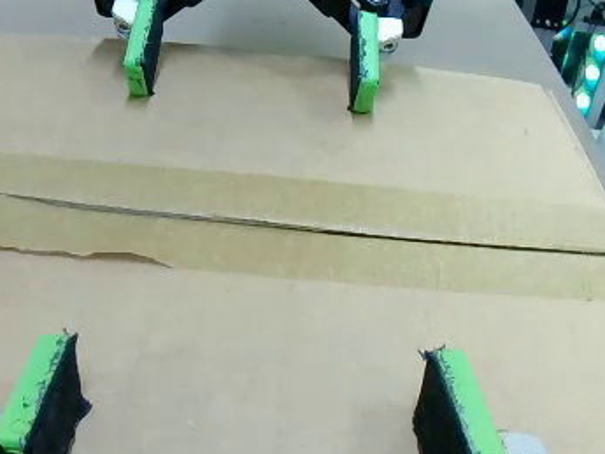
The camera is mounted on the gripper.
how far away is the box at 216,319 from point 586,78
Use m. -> Just about 2.010 m.
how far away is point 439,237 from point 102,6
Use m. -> Just about 0.175 m.
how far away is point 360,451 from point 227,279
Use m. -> Just about 0.065 m.
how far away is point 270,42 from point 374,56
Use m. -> Just about 0.291 m.
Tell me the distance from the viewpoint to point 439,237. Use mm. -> Approximately 207 mm.
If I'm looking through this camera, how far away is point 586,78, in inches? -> It's roughly 73.9 in from the lens.
